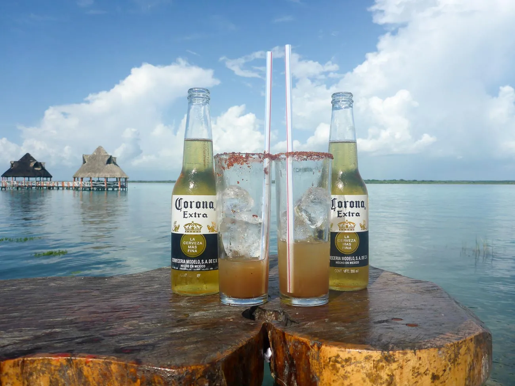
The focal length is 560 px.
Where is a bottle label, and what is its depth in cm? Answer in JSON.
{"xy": [194, 232], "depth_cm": 65.5}
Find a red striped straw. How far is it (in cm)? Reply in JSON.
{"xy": [288, 176], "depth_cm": 59.7}
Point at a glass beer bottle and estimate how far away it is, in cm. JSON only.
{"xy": [195, 207], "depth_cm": 65.6}
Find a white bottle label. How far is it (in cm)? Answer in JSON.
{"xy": [348, 232], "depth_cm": 68.1}
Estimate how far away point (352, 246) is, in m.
0.68
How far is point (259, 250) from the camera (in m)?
0.61
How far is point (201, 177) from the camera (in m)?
0.68
